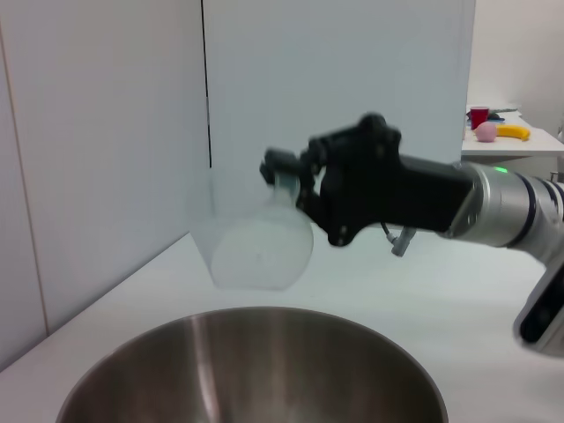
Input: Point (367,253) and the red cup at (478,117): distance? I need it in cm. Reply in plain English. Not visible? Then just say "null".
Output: Close to 133.9 cm.
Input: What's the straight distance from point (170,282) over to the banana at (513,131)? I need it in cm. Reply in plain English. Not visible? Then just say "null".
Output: They're about 144.4 cm apart.
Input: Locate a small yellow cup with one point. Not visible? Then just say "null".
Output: null
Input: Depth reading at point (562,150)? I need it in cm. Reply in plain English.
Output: Roughly 157.2 cm.
